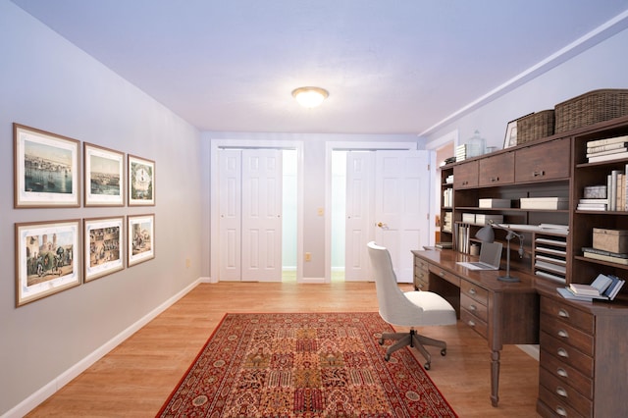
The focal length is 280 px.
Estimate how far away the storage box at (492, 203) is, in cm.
266.4
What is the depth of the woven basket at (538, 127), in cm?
219.1
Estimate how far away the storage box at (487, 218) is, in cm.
276.6
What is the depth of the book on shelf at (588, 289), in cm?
162.0
